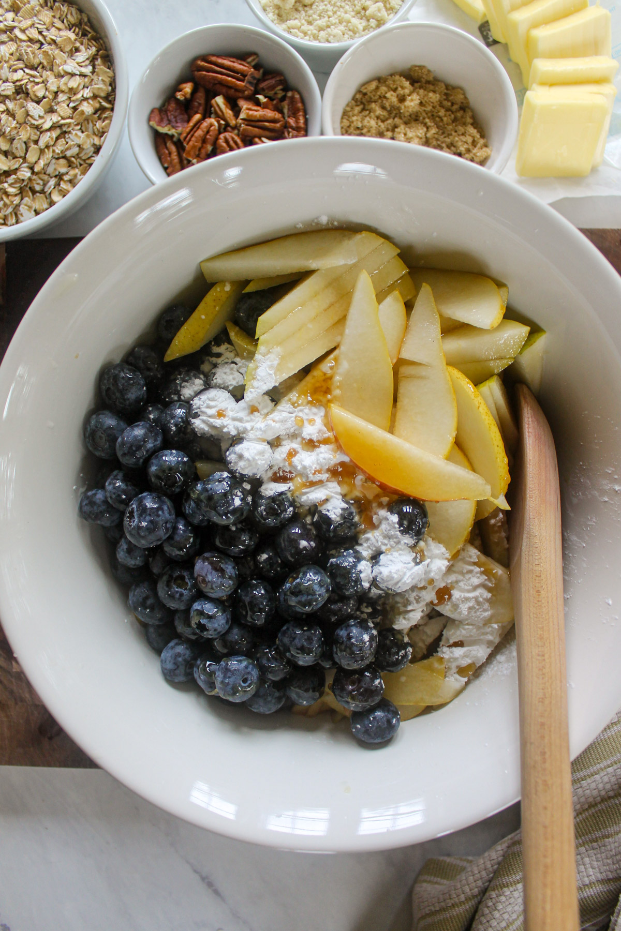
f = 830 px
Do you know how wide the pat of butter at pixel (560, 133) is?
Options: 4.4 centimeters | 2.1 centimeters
4.4 centimeters
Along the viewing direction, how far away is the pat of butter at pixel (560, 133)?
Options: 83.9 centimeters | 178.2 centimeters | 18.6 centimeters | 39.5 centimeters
39.5 centimeters
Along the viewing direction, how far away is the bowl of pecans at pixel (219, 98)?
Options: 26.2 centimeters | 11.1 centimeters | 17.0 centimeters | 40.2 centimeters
40.2 centimeters
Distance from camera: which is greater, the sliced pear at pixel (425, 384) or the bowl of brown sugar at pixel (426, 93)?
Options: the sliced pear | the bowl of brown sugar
the bowl of brown sugar
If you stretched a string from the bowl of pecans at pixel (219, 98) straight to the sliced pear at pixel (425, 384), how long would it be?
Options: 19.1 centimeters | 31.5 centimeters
19.1 centimeters
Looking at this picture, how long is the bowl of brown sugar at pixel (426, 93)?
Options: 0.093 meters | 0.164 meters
0.093 meters
